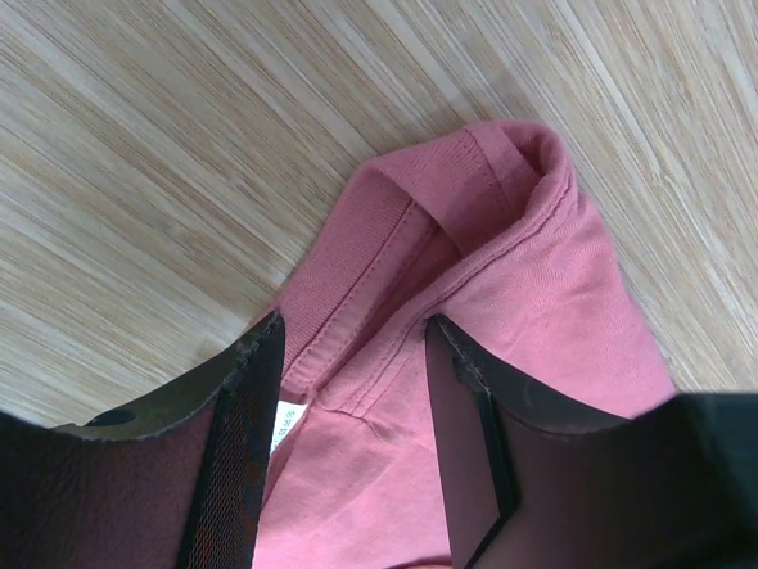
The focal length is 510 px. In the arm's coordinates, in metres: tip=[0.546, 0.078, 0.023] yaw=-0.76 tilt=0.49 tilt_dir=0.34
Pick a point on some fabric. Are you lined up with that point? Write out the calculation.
Fabric: at (468, 225)
Where the gripper would land: (355, 320)
Offset right in the image ~ 0.032 m
Offset up in the image ~ 0.029 m
Image right, in the arm's axes = (cos(yaw), sin(yaw)) = (cos(-0.76), sin(-0.76)) = (0.725, -0.689)
Image up, in the arm's axes = (-sin(yaw), cos(yaw)) = (0.689, 0.725)
Move = offset right * image right + offset up * image up = 0.032 * (0.725, -0.689) + 0.029 * (0.689, 0.725) = (0.043, -0.001) m
Goal = tip + move = (0.546, 0.078) + (0.043, -0.001) = (0.589, 0.077) m
Distance to move = sqrt(0.043**2 + (-0.001)**2) = 0.043 m
Lined up (within 0.02 m)? 0.043 >= 0.02, so no
